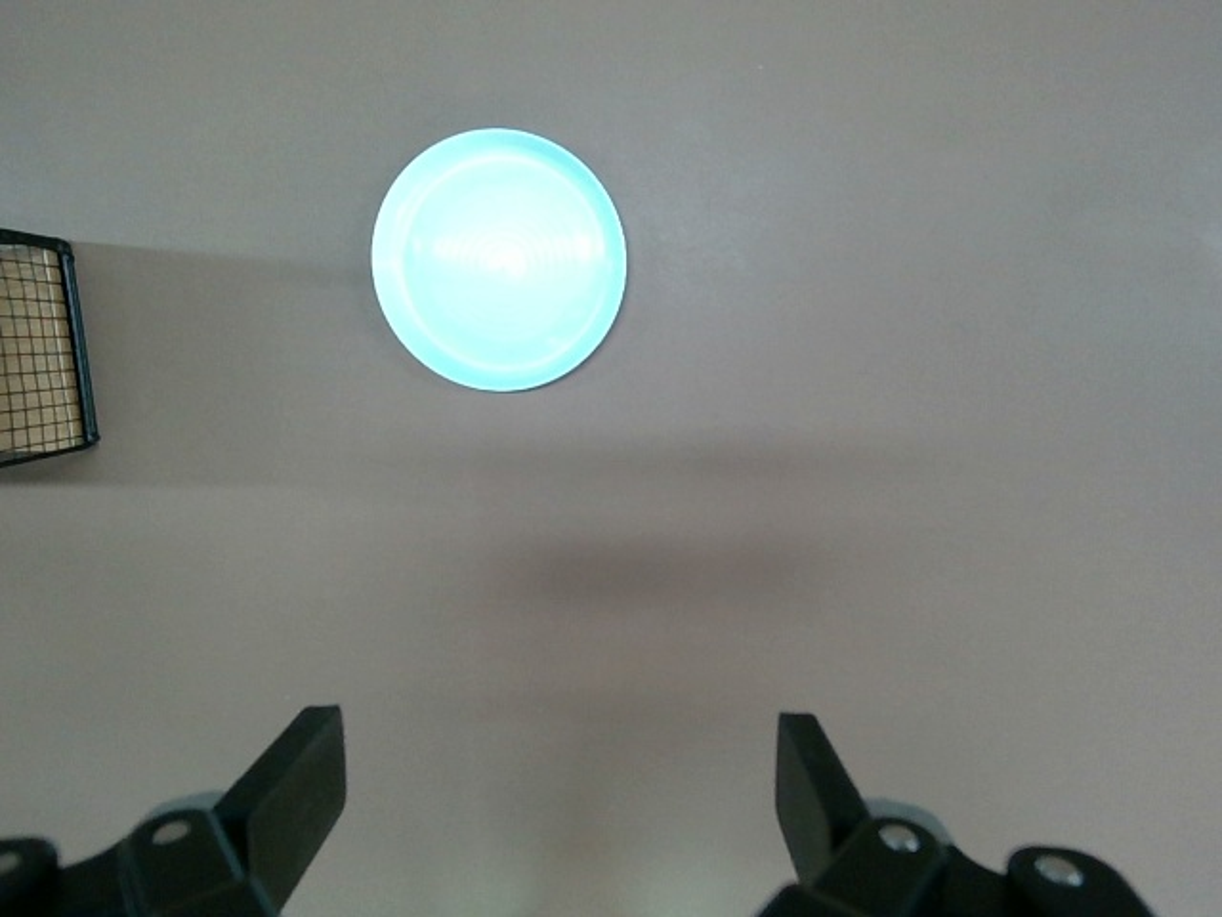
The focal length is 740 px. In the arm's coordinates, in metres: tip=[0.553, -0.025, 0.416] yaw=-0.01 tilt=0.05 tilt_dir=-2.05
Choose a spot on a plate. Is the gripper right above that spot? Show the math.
Plate: at (499, 258)
Going straight down, the gripper lands at: (607, 454)
Offset right in the picture ~ -0.079 m
Offset up in the picture ~ 0.148 m
Picture right, in the arm's axes = (cos(yaw), sin(yaw)) = (cos(-0.01), sin(-0.01)) = (1.000, -0.010)
Picture up, in the arm's axes = (-sin(yaw), cos(yaw)) = (0.010, 1.000)
Move = offset right * picture right + offset up * picture up = -0.079 * (1.000, -0.010) + 0.148 * (0.010, 1.000) = (-0.078, 0.149) m
Goal = tip + move = (0.553, -0.025) + (-0.078, 0.149) = (0.475, 0.124) m
Distance to move = sqrt((-0.078)**2 + 0.149**2) = 0.168 m
Lined up (within 0.02 m)? 0.168 >= 0.02, so no
